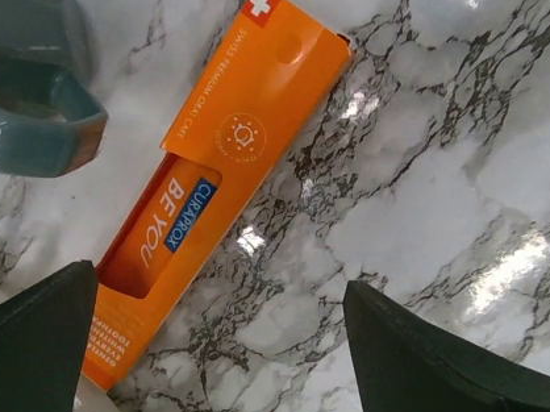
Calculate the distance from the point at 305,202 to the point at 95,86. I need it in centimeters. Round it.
Roughly 10 centimeters.

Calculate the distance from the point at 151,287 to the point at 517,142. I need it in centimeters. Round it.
Roughly 14 centimeters.

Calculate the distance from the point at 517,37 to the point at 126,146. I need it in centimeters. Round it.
Roughly 15 centimeters.

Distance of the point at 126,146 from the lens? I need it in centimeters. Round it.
Approximately 22 centimeters.

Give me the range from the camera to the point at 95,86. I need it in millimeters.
Roughly 214 millimeters.

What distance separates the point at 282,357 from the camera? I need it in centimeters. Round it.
Roughly 22 centimeters from the viewpoint.

